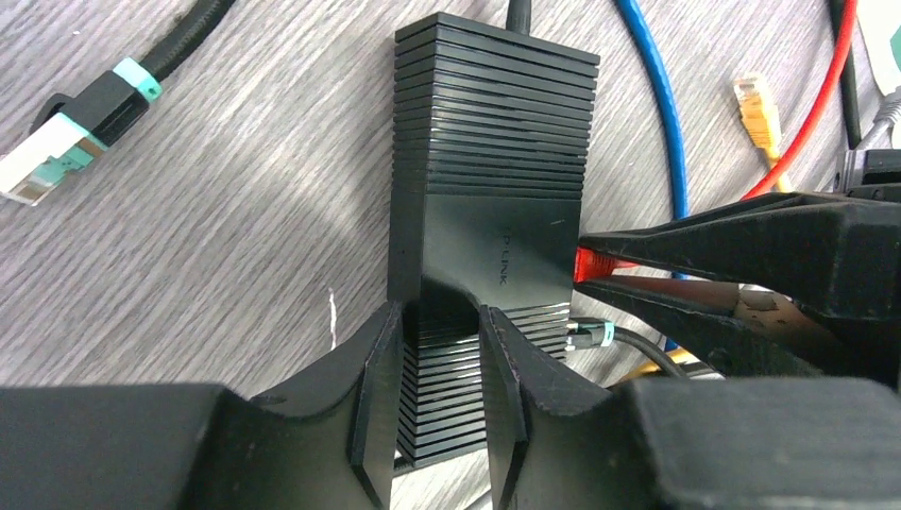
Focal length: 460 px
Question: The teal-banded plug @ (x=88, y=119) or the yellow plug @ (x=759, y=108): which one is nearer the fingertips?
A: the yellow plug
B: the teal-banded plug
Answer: B

